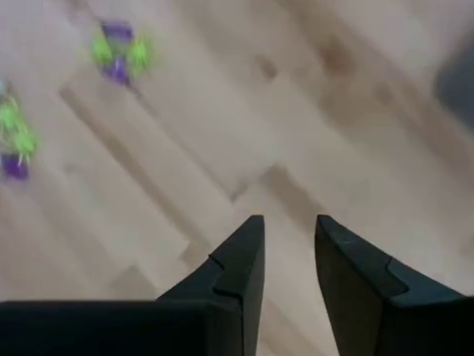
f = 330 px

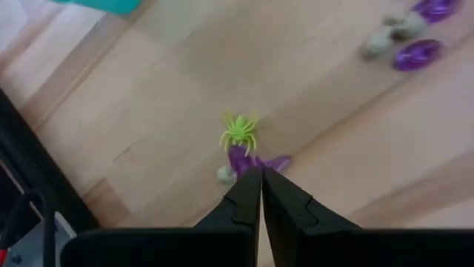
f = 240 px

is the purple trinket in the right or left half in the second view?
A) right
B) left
A
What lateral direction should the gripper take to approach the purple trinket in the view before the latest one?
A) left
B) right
A
